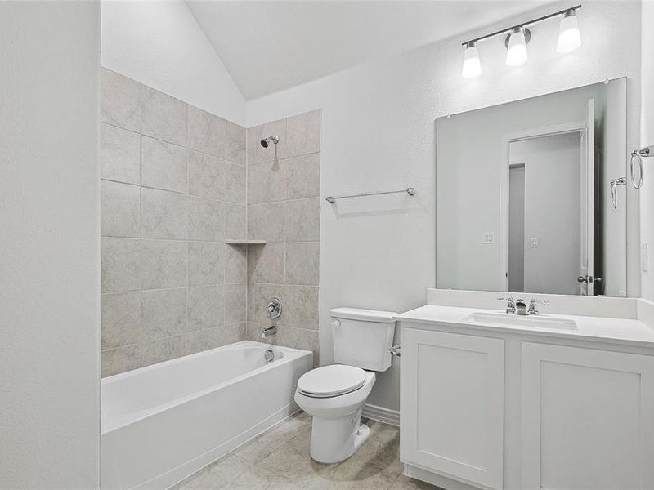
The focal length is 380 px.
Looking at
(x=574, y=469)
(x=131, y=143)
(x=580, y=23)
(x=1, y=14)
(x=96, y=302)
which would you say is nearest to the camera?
(x=1, y=14)

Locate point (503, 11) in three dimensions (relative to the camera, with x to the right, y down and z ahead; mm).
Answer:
(971, -1289, 2042)

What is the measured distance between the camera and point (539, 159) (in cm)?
198

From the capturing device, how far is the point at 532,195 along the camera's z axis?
1.99m

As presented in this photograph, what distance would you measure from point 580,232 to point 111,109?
105 inches

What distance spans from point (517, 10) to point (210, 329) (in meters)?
2.83

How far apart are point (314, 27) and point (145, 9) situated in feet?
3.54

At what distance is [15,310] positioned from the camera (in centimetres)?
69

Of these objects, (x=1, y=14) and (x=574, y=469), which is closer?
(x=1, y=14)

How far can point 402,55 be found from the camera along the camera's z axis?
243 centimetres

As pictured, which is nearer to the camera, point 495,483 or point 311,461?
point 495,483

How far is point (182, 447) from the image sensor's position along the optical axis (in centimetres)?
189

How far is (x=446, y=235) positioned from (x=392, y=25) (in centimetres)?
135

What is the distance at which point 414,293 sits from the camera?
92.8 inches

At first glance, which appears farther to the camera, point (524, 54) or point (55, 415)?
point (524, 54)

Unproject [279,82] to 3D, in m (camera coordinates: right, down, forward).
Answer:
(-0.36, -1.27, 2.93)

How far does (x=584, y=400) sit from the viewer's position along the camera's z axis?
139 cm

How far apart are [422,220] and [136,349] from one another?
196 centimetres

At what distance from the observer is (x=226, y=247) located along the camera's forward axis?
2988 millimetres

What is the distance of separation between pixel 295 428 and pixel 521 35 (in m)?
2.62

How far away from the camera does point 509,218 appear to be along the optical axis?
2.06 metres

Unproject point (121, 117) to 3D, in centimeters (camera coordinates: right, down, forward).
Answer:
(-124, -77, 231)

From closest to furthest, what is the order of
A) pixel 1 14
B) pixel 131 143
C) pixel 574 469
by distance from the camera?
pixel 1 14, pixel 574 469, pixel 131 143
